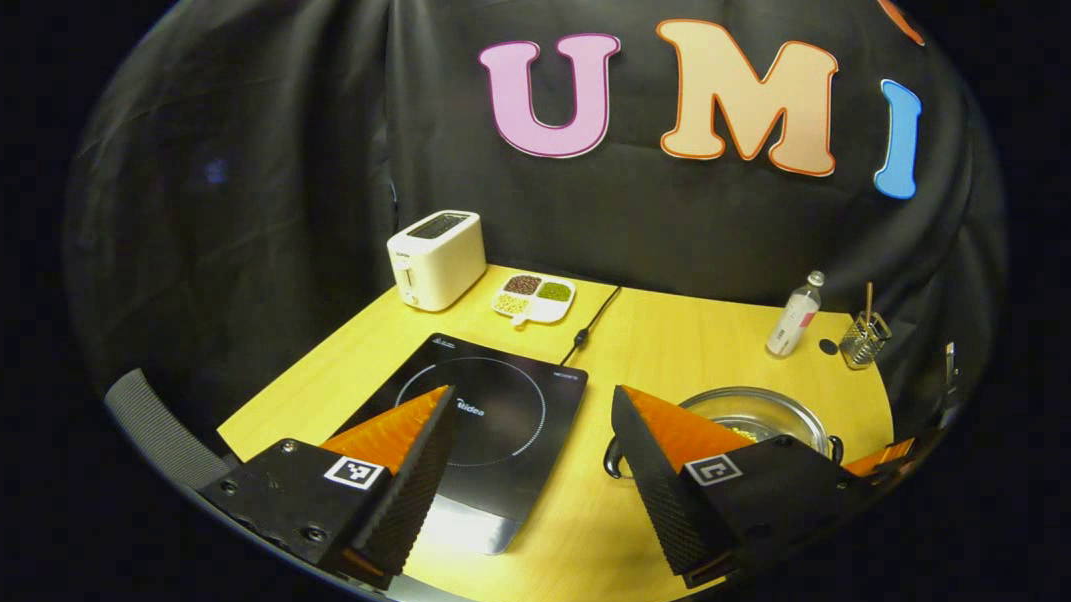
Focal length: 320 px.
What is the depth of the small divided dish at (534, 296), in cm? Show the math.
Physical size ≈ 15.2 cm
Edges: (492, 299), (572, 299)
Size in pixels = 572 - 492 = 80 px
Depth = focal length × physical size / size in pixels = 320 × 15.2 / 80 = 60.8 cm
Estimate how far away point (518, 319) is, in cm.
54.7
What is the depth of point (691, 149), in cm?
46.9
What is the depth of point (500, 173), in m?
0.638
